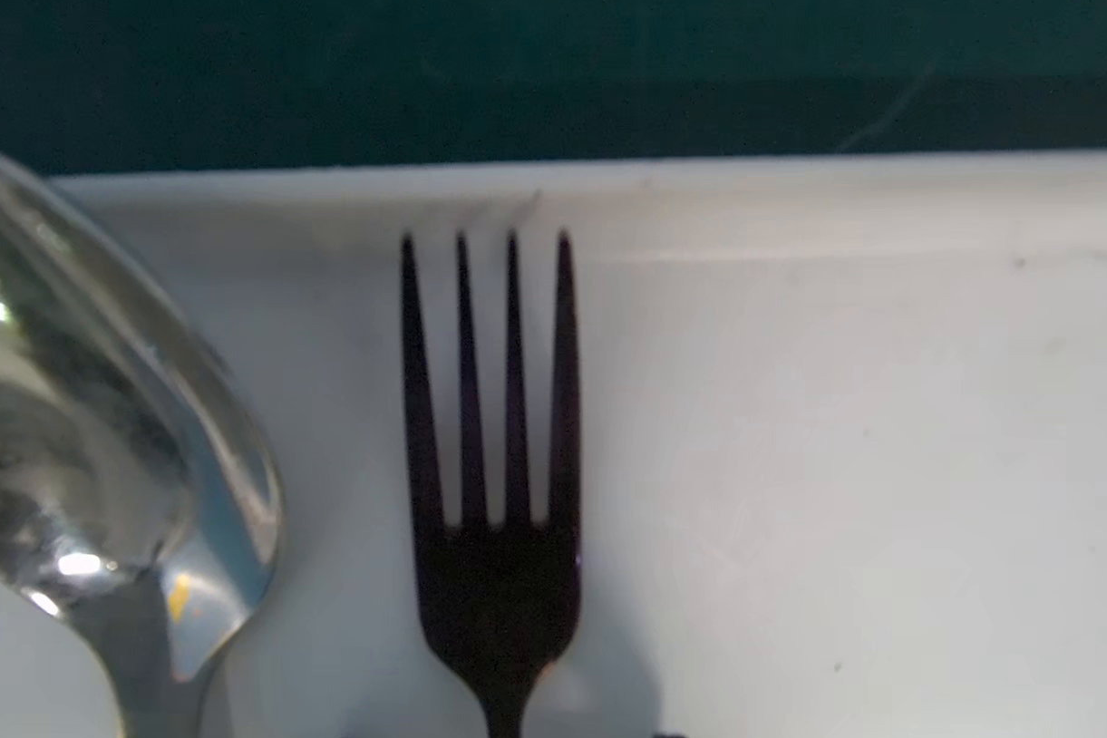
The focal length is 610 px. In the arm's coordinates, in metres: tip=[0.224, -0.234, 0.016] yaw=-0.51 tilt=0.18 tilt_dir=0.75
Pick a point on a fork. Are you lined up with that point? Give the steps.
Fork: at (491, 568)
Spot straight below the gripper: (508, 715)
Offset right in the image ≈ -0.002 m
Offset up in the image ≈ 0.024 m
Image right, in the arm's axes = (cos(yaw), sin(yaw)) = (cos(-0.51), sin(-0.51)) = (0.873, -0.488)
Image up, in the arm's axes = (-sin(yaw), cos(yaw)) = (0.488, 0.873)
Move = offset right · image right + offset up · image up = -0.002 · (0.873, -0.488) + 0.024 · (0.488, 0.873) = (0.010, 0.022) m
New position = tip + move = (0.224, -0.234) + (0.010, 0.022) = (0.234, -0.212) m
Distance to move = √(0.010² + 0.022²) = 0.024 m
Lined up (within 0.02 m)? 0.024 ≥ 0.02, so no
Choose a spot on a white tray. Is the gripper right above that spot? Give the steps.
White tray: at (965, 473)
Spot straight below the gripper: (508, 715)
Offset right in the image ≈ 0.068 m
Offset up in the image ≈ 0.037 m
Image right, in the arm's axes = (cos(yaw), sin(yaw)) = (cos(-0.51), sin(-0.51)) = (0.873, -0.488)
Image up, in the arm's axes = (-sin(yaw), cos(yaw)) = (0.488, 0.873)
Move = offset right · image right + offset up · image up = 0.068 · (0.873, -0.488) + 0.037 · (0.488, 0.873) = (0.077, -0.001) m
New position = tip + move = (0.224, -0.234) + (0.077, -0.001) = (0.301, -0.235) m
Distance to move = √(0.077² + (-0.001)²) = 0.077 m
Lined up (within 0.02 m)? 0.077 ≥ 0.02, so no
